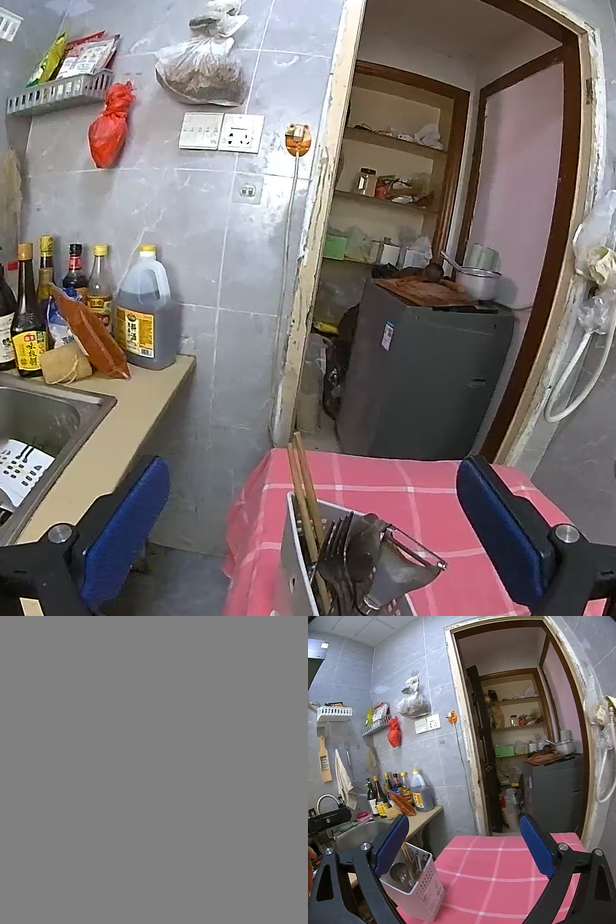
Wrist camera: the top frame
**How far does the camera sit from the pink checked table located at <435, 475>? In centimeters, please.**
About 47.3 cm.

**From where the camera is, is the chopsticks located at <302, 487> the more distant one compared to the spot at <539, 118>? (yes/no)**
no

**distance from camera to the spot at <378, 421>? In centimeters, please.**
Looks like 128.0 cm.

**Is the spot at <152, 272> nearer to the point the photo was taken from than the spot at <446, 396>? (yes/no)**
yes

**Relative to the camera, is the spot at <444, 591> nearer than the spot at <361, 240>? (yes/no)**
yes

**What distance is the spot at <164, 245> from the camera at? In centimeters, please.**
The camera is 72.6 cm from the spot at <164, 245>.

